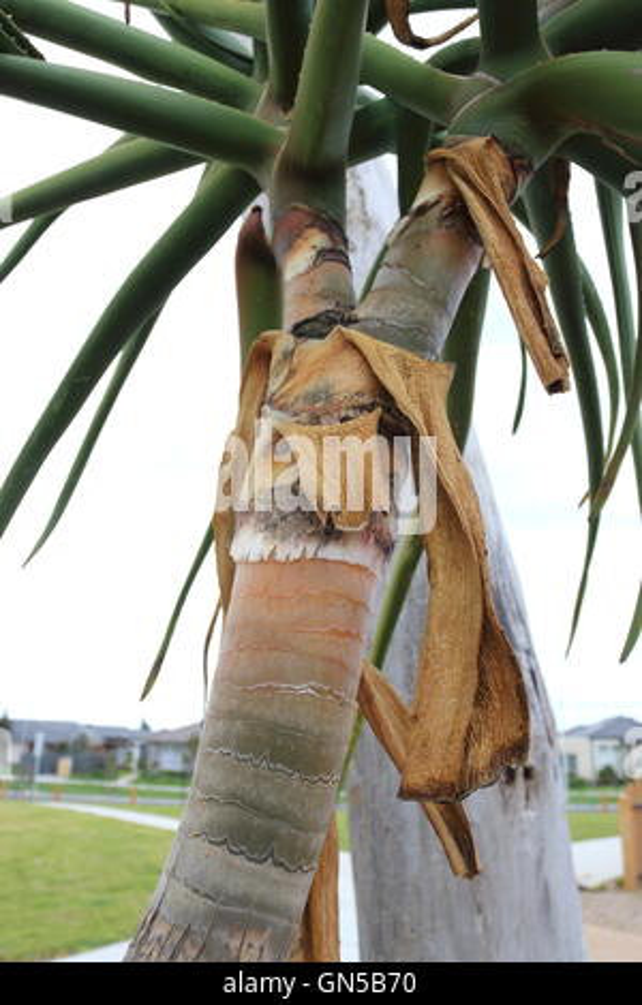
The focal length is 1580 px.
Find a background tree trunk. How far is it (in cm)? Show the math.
Position in the image: (497, 815)
Opposite edges: (381, 174), (478, 956)
Size in the image = √((478 - 381)² + (956 - 174)²) = 788 px
True size ≈ 170.0 cm
Depth = focal length × true size / size in the image = 1580 × 170.0 / 788 = 340.9 cm
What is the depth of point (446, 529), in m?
2.678
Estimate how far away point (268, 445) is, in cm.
269.5
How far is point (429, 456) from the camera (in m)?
2.686
